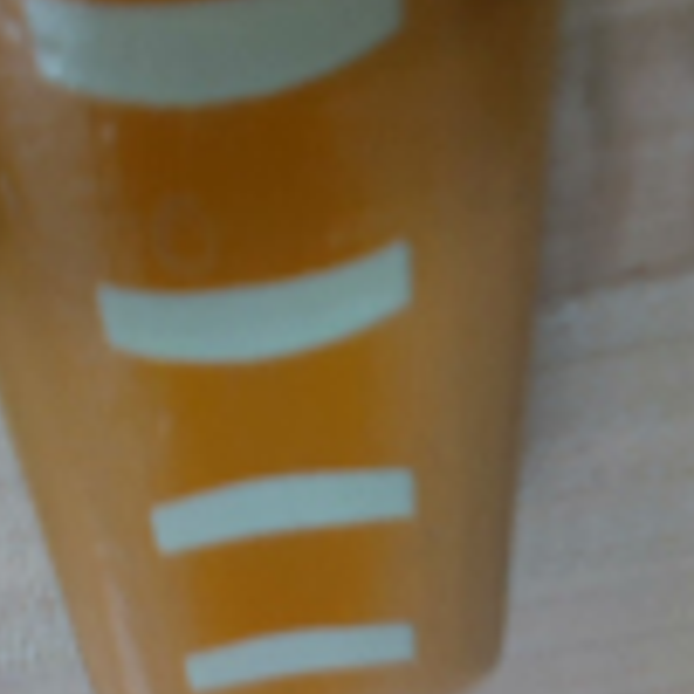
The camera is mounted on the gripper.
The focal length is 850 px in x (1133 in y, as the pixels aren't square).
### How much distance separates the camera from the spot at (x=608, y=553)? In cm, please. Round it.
11 cm

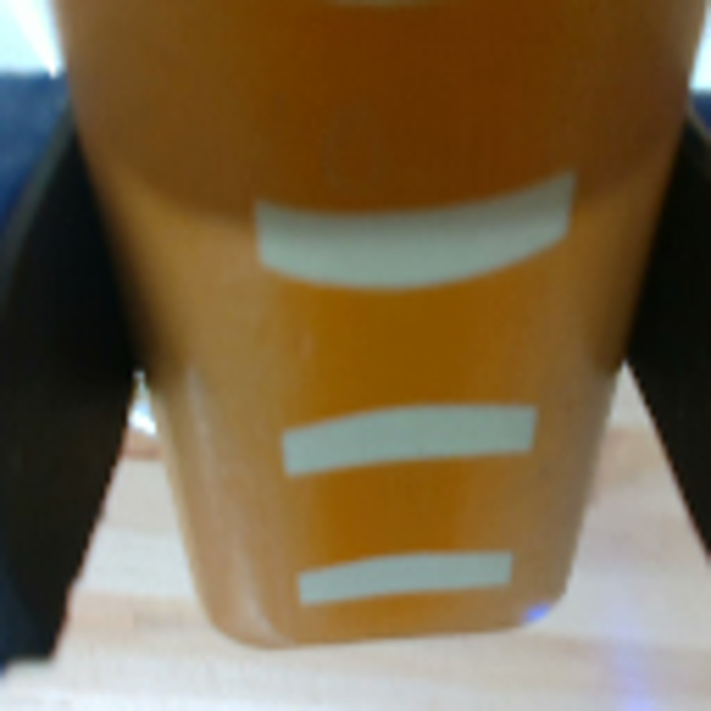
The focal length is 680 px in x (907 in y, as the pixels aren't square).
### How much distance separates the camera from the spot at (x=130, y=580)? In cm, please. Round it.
32 cm

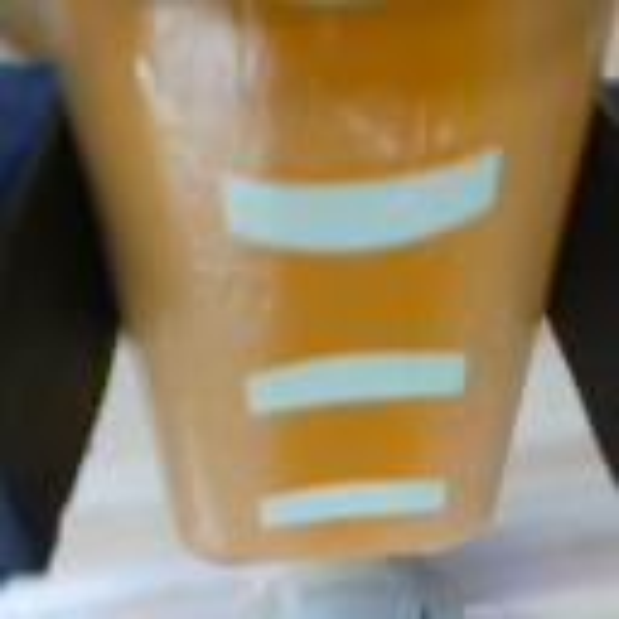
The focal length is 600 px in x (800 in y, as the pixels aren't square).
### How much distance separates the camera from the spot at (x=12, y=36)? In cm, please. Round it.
19 cm

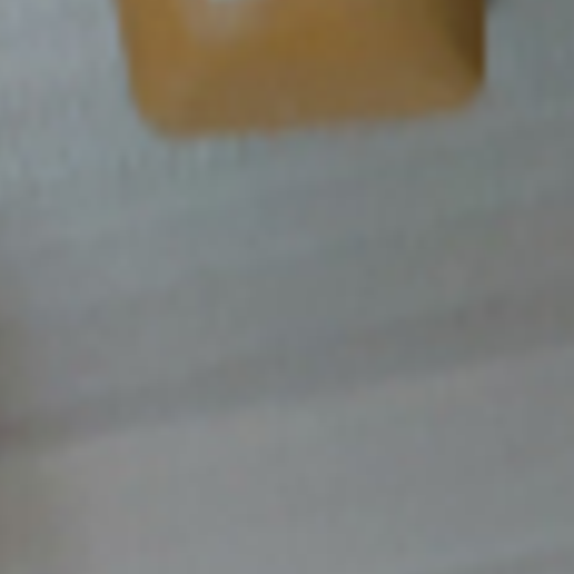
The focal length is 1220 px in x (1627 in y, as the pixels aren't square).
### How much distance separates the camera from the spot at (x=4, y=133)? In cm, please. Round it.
18 cm

